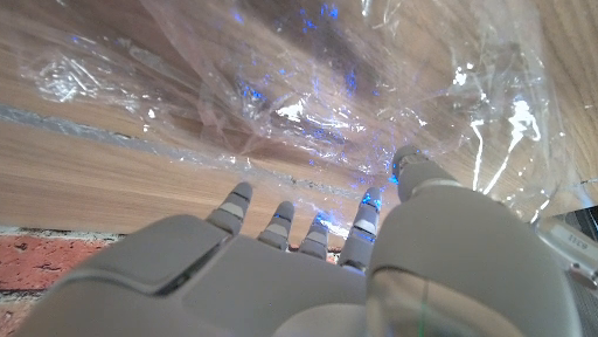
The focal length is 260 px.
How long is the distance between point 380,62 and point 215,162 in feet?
0.501

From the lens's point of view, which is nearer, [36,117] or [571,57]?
[571,57]

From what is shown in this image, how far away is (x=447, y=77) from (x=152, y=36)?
153mm

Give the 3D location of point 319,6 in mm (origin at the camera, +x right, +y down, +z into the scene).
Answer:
(10, -65, 120)

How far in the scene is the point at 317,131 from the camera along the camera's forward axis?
187mm

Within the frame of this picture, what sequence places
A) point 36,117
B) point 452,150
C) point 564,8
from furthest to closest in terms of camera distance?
point 452,150
point 36,117
point 564,8

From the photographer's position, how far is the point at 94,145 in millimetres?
209

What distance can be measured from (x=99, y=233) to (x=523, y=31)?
499 millimetres

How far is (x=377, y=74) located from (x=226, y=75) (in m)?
0.081

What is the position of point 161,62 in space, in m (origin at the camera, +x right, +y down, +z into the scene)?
(-0.066, -0.047, 0.142)

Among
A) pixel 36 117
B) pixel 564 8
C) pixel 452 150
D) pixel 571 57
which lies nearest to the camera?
pixel 564 8

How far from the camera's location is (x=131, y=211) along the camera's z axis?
1.086 ft

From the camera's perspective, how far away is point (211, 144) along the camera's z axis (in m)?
0.207

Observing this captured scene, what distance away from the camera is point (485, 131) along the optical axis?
0.633 ft

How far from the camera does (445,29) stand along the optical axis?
0.419 feet

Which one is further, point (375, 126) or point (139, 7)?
point (375, 126)

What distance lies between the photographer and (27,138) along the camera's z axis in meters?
0.200

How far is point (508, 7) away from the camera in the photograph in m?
0.118

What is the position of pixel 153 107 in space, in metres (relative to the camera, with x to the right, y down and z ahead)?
(-0.086, -0.033, 0.175)

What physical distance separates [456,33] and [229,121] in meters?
0.137

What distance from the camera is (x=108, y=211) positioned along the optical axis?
0.327 m

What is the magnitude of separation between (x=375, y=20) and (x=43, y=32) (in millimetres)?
146

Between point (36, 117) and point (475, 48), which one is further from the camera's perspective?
point (36, 117)
